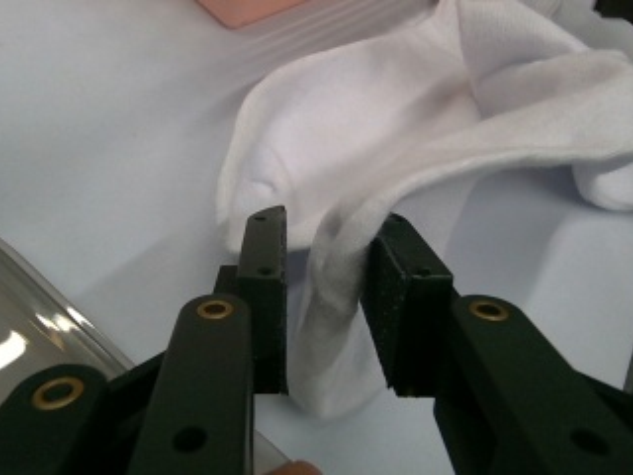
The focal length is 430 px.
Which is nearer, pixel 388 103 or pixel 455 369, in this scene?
pixel 455 369

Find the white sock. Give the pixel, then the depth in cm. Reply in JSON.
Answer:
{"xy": [337, 268], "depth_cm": 9.6}

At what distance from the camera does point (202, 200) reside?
0.420 ft

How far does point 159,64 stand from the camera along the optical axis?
14.7cm

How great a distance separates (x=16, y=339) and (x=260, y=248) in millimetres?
59

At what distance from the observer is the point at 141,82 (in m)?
0.14

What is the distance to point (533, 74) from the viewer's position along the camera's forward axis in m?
0.17

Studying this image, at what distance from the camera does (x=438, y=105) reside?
0.641 feet

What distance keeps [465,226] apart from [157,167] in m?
0.11

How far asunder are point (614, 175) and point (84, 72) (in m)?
0.23

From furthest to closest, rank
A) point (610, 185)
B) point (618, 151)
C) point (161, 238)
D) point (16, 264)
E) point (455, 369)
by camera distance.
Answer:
1. point (610, 185)
2. point (618, 151)
3. point (161, 238)
4. point (16, 264)
5. point (455, 369)

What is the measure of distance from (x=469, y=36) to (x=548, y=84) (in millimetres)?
41

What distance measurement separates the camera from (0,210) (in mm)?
103

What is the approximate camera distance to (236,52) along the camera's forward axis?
0.17 meters

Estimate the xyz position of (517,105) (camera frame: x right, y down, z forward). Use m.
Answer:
(0.081, -0.053, 0.180)

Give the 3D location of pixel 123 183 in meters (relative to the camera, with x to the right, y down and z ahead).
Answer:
(-0.056, -0.016, 0.120)

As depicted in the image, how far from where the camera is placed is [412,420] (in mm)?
121

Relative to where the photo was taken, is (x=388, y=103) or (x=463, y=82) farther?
(x=463, y=82)
